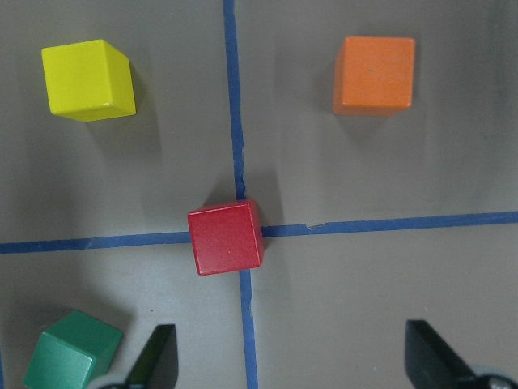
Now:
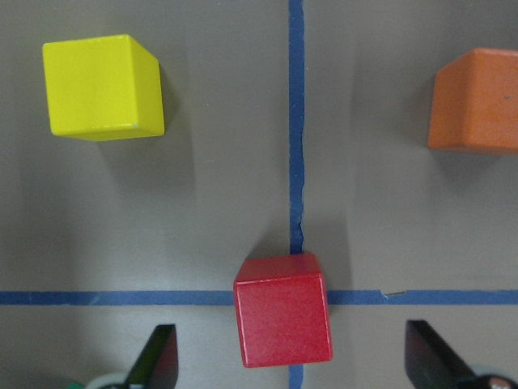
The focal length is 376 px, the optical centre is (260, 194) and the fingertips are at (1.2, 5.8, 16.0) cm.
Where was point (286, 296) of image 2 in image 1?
[226, 221]
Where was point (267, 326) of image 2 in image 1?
[213, 243]
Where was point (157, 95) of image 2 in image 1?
[128, 83]
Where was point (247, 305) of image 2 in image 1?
[197, 229]
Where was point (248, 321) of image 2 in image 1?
[199, 240]
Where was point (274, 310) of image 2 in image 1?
[218, 232]
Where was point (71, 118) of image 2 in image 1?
[65, 102]
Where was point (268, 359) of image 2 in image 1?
[215, 268]
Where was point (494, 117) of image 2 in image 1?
[362, 85]
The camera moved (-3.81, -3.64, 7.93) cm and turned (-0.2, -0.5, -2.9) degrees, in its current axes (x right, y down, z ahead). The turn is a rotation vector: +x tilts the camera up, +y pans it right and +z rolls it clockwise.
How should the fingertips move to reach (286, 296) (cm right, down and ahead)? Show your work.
In image 1: (226, 221)
Lens distortion: small
Corrected for the turn = (226, 221) rotated by (0.2, 0.5, 2.9) degrees = (228, 218)
Disparity in y = 218 − 296 = -78 px
Pixels from centre = 218 − 194 = 24 px
Depth = (focal length × move down − pixels from centre × move ahead) ÷ disparity = (376 × (-3.64) − 24 × 7.93) ÷ (-78) = (-1368.64 − 190.32) ÷ (-78) = -1558.96 ÷ (-78) = 20.0 cm
Right of the camera = (x − centre x) × depth ÷ focal length = (286 − 260) × 20.0 ÷ 376 = 1.4 cm
Down from the camera = (y − centre y) × depth ÷ focal length = (296 − 194) × 20.0 ÷ 376 = 5.4 cm
From the fingertips = (right, down, depth) − fingertips = (1.4, 5.4, 20.0) − (1.2, 5.8, 16.0) = (0.2, -0.4, 4.0) cm
Is that point where the fingertips would close? no
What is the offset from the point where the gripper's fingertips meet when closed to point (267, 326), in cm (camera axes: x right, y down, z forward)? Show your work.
In image 1: (213, 243)
Lens distortion: small
Corrected for the turn = (213, 243) rotated by (0.2, 0.5, 2.9) degrees = (214, 239)
Disparity in y = 239 − 326 = -87 px
Pixels from centre = 239 − 194 = 45 px
Depth = (focal length × move down − pixels from centre × move ahead) ÷ disparity = (376 × (-3.64) − 45 × 7.93) ÷ (-87) = (-1368.64 − 356.85) ÷ (-87) = -1725.49 ÷ (-87) = 19.8 cm
Right of the camera = (x − centre x) × depth ÷ focal length = (267 − 260) × 19.8 ÷ 376 = 0.4 cm
Down from the camera = (y − centre y) × depth ÷ focal length = (326 − 194) × 19.8 ÷ 376 = 7.0 cm
From the fingertips = (right, down, depth) − fingertips = (0.4, 7.0, 19.8) − (1.2, 5.8, 16.0) = (-0.8, 1.2, 3.8) cm
Is that point where the fingertips would close? no
